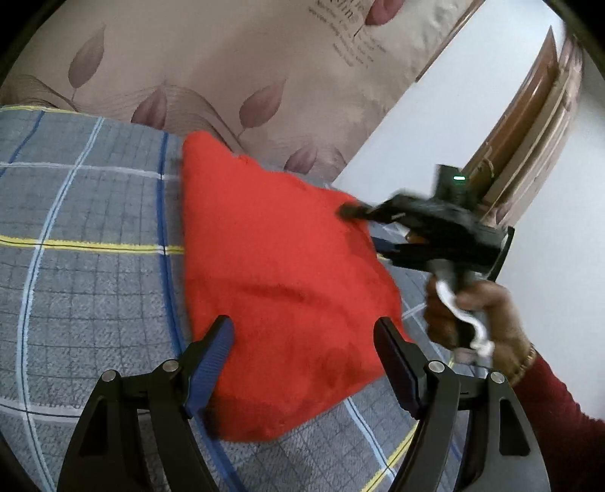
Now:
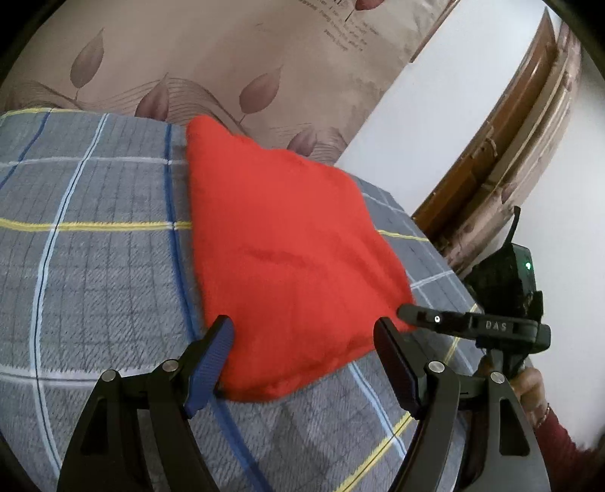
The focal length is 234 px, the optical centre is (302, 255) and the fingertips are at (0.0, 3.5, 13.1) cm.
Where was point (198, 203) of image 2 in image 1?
[192, 225]
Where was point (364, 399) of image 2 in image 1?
[359, 435]
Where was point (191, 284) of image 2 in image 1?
[183, 317]
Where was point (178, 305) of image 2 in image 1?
[169, 341]
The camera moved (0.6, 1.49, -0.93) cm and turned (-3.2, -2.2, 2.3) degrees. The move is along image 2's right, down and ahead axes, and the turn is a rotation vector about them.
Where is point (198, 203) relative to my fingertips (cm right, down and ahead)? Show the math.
Match in image 1: (192, 225)
Lens distortion: too large to triangulate
Depth ≈ 15.8 cm
Right of the camera ≈ -7.7 cm
Down from the camera ≈ -3.8 cm
From the fingertips = (right, down, depth) - fingertips = (-7.7, -3.8, 15.8) - (0.0, 3.5, 13.1) = (-7.7, -7.3, 2.7) cm
Is that point where the fingertips would close? no
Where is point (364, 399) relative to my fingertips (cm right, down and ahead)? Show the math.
Match in image 1: (359, 435)
Lens distortion: too large to triangulate
Depth ≈ 14.1 cm
Right of the camera ≈ 4.4 cm
Down from the camera ≈ 10.4 cm
From the fingertips = (right, down, depth) - fingertips = (4.4, 10.4, 14.1) - (0.0, 3.5, 13.1) = (4.4, 6.9, 1.0) cm
Is that point where the fingertips would close? no
